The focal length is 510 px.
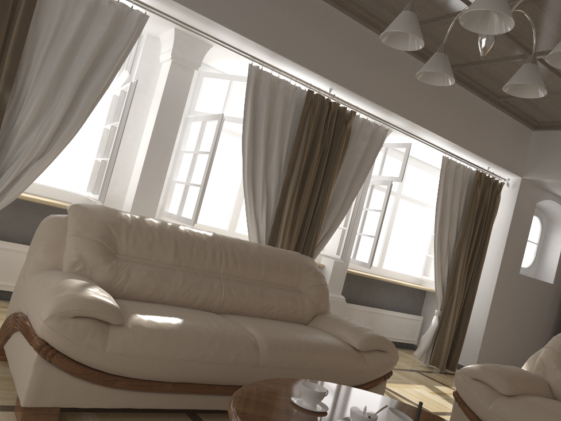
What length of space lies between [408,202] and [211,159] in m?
3.17

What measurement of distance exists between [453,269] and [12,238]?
13.8ft

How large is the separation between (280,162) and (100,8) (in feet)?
5.62

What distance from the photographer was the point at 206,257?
10.0ft

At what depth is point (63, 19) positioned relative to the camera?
3.18m

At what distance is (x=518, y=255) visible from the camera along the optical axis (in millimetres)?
5920

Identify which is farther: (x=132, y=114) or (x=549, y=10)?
(x=132, y=114)

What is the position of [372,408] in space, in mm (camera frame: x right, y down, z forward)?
(389, 832, 2142)

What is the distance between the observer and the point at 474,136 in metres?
5.23

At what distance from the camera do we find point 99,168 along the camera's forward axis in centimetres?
386

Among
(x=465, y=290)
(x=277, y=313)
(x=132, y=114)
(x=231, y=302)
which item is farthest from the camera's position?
(x=465, y=290)

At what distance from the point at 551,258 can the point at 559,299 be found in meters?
0.55

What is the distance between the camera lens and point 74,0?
3.20 m

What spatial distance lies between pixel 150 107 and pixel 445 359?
12.8 feet

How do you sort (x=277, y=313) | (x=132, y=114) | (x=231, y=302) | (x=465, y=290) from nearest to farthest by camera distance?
(x=231, y=302) < (x=277, y=313) < (x=132, y=114) < (x=465, y=290)

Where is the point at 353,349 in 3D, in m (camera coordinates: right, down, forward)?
(0.43, 0.83, 3.03)

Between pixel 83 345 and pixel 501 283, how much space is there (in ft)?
16.4

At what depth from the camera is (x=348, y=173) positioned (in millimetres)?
4580

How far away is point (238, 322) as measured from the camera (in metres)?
2.84

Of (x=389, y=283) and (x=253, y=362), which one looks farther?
(x=389, y=283)

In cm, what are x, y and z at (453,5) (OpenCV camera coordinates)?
(125, -147, 366)

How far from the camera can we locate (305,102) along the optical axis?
164 inches
